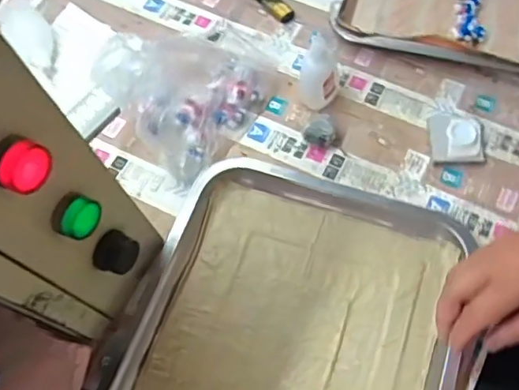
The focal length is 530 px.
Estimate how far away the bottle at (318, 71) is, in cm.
51.6
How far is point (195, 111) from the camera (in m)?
0.454
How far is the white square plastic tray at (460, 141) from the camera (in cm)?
52.3
